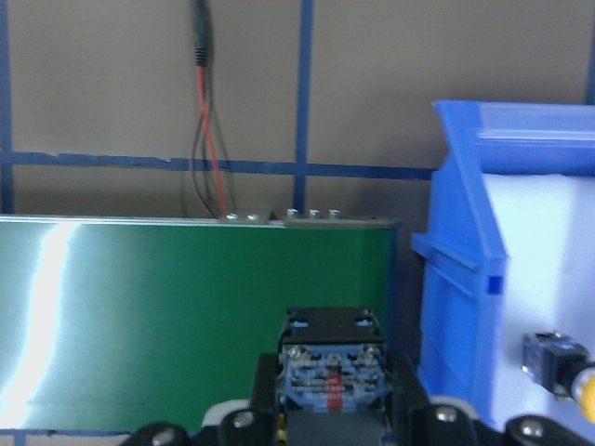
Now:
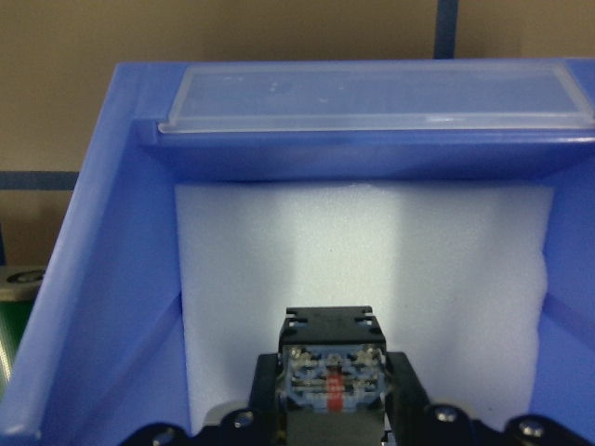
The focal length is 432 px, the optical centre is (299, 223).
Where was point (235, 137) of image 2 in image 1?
[518, 141]
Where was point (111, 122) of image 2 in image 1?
[456, 131]
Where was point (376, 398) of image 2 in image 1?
moved
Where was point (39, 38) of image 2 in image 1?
[350, 83]
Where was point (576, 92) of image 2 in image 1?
out of view
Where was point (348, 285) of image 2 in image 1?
[542, 237]
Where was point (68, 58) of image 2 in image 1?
[366, 96]
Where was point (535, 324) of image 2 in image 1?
out of view
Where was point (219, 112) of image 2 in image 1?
[509, 128]
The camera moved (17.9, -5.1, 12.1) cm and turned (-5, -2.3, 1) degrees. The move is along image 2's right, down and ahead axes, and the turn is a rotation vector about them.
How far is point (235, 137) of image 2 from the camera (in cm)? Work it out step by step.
Same point in image 1: (518, 141)
Lens distortion: small
Corrected for the turn = (518, 141) rotated by (5, 2.3, -1) degrees = (543, 95)
Shift in x = 543 - 235 = 308 px
Pixels from centre = 543 - 299 = 244 px
Depth = (focal length * move right - pixels from centre * move ahead) / shift = (432 * 17.9 - 244 * 12.1) / 308 = (7732.8 - 2952.4) / 308 = 4780.4 / 308 = 15.5 cm
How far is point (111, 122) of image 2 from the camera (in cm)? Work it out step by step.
Same point in image 1: (456, 131)
Lens distortion: small
Corrected for the turn = (456, 131) rotated by (5, 2.3, -1) degrees = (478, 86)
Shift in x = 478 - 111 = 367 px
Pixels from centre = 478 - 299 = 179 px
Depth = (focal length * move right - pixels from centre * move ahead) / shift = (432 * 17.9 - 179 * 12.1) / 367 = (7732.8 - 2165.9) / 367 = 5566.9 / 367 = 15.2 cm
